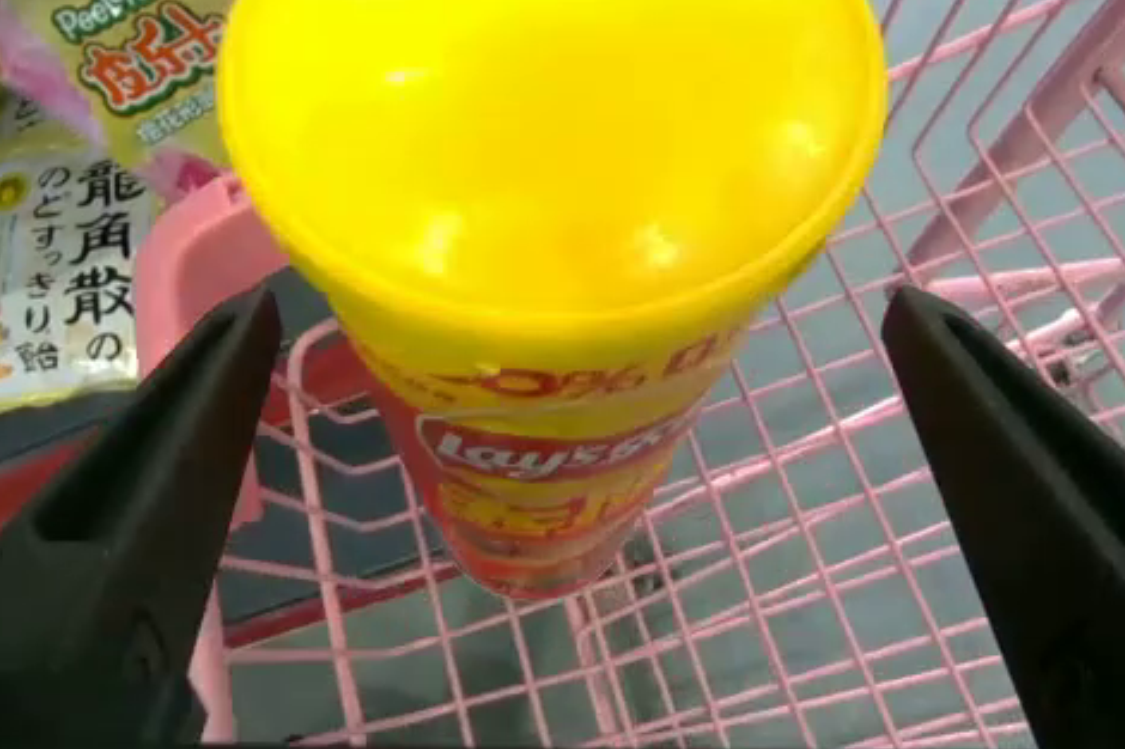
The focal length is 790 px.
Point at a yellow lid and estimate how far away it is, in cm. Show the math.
Location: (554, 96)
Opposite edges: (221, 118), (882, 118)
Apparent span = 882 - 221 = 661 px
Real span ≈ 6.5 cm
Depth = focal length * real span / apparent span = 790 * 6.5 / 661 = 7.8 cm
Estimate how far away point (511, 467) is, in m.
0.111
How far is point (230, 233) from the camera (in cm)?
20.1
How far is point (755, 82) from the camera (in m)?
0.076
